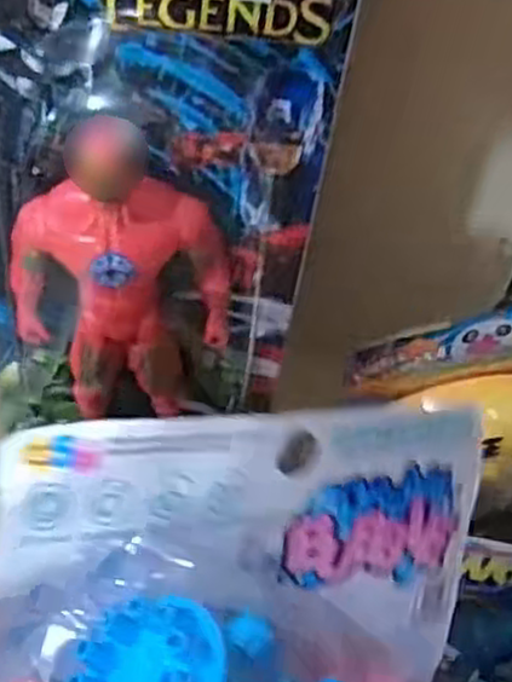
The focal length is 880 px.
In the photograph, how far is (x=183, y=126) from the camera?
0.363 m

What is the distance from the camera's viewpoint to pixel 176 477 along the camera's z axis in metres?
0.310

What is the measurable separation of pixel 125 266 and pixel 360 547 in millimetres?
151

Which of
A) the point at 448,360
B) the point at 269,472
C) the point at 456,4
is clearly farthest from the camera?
the point at 448,360

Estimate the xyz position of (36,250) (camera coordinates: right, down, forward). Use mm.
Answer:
(-93, -38, 381)

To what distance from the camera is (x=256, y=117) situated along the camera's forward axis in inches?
14.19

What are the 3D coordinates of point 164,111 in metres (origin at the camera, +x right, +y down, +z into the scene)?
(-0.036, -0.085, 0.359)

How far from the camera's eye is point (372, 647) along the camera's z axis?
38.8 cm

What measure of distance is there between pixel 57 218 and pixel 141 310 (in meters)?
0.056

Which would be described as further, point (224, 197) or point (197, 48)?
point (224, 197)

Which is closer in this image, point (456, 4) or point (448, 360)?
point (456, 4)

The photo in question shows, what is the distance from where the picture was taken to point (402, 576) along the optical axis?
389 mm

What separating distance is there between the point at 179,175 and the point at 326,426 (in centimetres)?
12.1

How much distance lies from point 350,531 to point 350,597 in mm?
35

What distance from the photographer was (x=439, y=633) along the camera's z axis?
0.410 metres

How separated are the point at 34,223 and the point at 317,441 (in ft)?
0.481

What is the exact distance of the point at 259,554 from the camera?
1.121 ft

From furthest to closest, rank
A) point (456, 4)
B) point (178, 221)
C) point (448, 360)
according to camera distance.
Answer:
1. point (448, 360)
2. point (456, 4)
3. point (178, 221)

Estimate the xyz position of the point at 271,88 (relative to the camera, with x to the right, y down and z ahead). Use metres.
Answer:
(0.004, -0.091, 0.353)

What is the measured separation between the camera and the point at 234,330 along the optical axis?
43.0 centimetres

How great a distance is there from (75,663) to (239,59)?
22.6cm

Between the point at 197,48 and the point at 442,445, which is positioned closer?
the point at 197,48

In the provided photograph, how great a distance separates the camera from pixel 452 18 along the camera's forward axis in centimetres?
49.1
